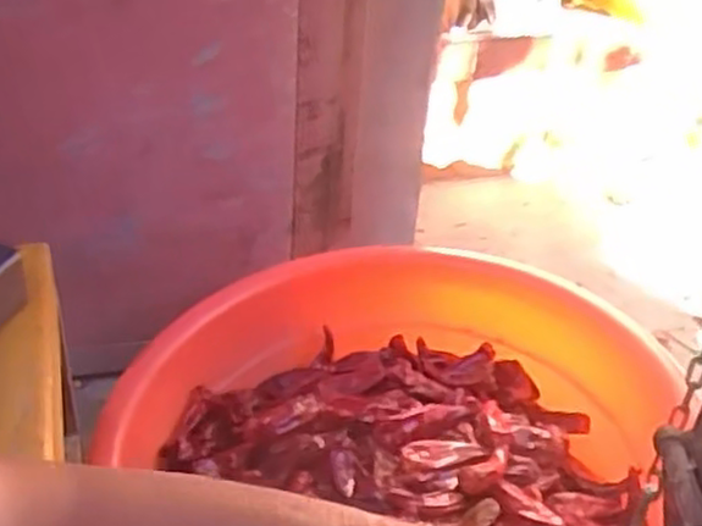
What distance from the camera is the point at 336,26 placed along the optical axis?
991mm

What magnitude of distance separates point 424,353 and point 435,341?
0.03 meters

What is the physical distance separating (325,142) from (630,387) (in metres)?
0.44

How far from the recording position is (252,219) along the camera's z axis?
42.93 inches

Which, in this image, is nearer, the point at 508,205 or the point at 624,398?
the point at 624,398

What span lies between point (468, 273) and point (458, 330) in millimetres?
72

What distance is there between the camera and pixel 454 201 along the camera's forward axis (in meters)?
1.48

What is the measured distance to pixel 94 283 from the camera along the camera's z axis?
111.2 centimetres

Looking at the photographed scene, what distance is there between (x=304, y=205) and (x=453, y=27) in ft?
1.41

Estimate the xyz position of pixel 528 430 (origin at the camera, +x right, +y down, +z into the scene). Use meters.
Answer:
(0.178, 0.169, 0.883)

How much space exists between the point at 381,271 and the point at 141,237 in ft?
1.01

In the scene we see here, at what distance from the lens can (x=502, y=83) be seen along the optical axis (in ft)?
4.76

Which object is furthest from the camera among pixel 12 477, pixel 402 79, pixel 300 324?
pixel 402 79

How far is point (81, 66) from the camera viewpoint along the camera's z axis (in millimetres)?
933

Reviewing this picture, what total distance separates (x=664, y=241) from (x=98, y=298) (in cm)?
113.8

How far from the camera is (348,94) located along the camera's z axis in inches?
40.18

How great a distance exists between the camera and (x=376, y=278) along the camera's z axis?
1.04m

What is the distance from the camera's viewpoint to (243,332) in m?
1.00

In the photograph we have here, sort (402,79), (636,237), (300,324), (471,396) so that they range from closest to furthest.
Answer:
(471,396) < (300,324) < (402,79) < (636,237)

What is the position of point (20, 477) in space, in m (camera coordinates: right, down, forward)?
(-0.136, 0.088, 0.349)

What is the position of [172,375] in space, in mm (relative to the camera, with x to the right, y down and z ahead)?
(-192, 121, 926)

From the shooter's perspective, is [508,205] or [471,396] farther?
[508,205]
